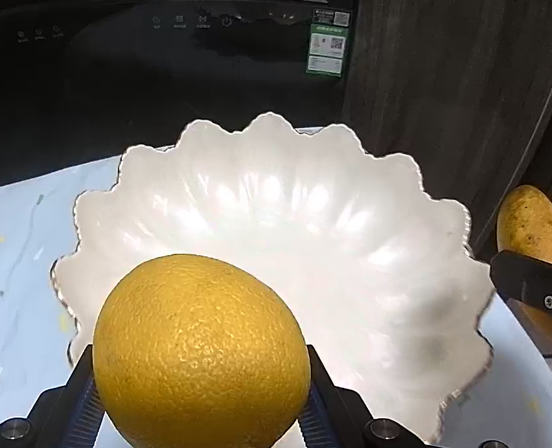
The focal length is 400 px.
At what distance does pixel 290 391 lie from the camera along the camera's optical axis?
85mm

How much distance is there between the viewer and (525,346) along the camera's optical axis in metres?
0.27

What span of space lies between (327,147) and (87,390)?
290mm

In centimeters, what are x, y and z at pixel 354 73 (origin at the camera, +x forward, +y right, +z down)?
(46.8, 10.3, -18.6)

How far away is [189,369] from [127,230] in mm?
218

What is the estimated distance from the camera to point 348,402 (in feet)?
0.29

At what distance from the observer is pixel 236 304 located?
8.5cm

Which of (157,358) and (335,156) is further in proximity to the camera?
(335,156)

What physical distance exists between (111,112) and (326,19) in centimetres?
31.0

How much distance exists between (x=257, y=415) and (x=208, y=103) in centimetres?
47.3

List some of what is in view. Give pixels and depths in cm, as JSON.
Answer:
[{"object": "white bowl", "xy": [332, 225], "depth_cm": 33.4}]

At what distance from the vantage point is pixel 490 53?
1.415 feet

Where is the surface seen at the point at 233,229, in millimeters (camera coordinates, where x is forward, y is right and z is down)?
(322, -34, 4)

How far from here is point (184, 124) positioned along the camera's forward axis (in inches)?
20.52

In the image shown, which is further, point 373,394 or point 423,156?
point 423,156

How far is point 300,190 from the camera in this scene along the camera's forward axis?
0.34 metres

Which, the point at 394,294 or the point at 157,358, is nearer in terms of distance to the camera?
the point at 157,358

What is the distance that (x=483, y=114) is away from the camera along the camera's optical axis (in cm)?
49.6
